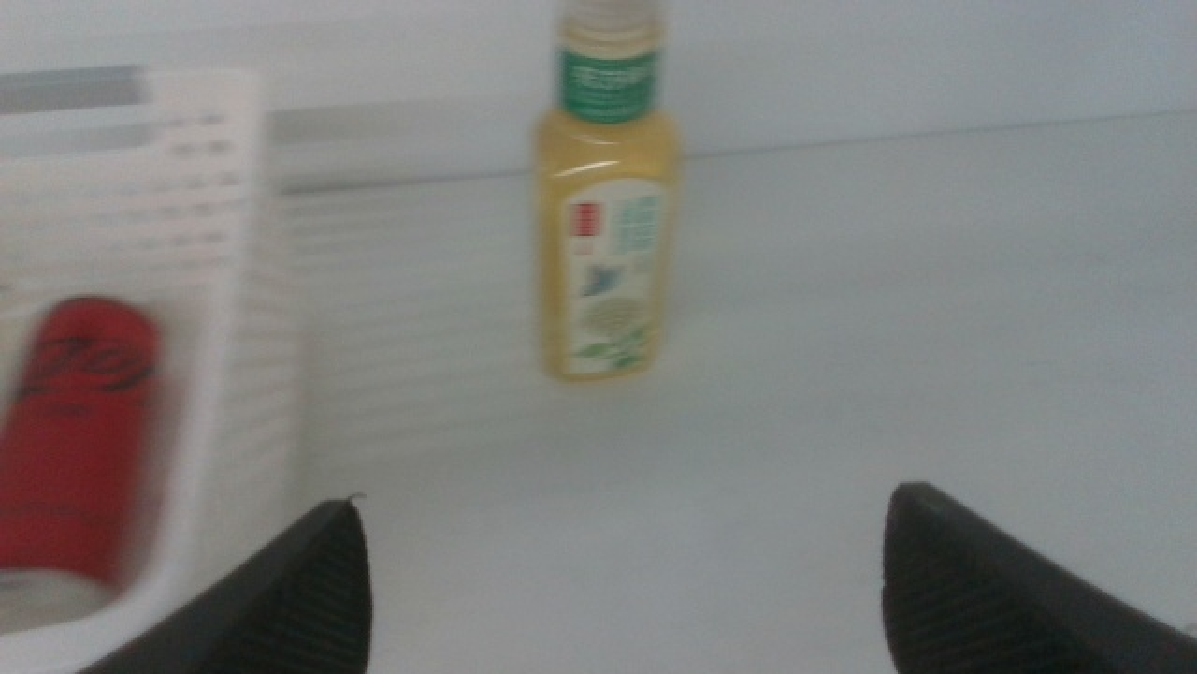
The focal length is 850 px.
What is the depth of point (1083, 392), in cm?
43.4
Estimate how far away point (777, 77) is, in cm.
54.7
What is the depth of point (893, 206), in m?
0.544
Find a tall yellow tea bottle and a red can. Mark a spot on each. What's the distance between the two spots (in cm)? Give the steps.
Tall yellow tea bottle: pixel (603, 223), depth ≈ 36.1 cm
Red can: pixel (77, 440), depth ≈ 31.8 cm
Offset in the image plane ≈ 21.5 cm
Depth offset = 36.1 − 31.8 = 4.3 cm
Total distance = √(offset in the image plane² + depth offset²) = √(21.5² + 4.3²) = 21.9 cm
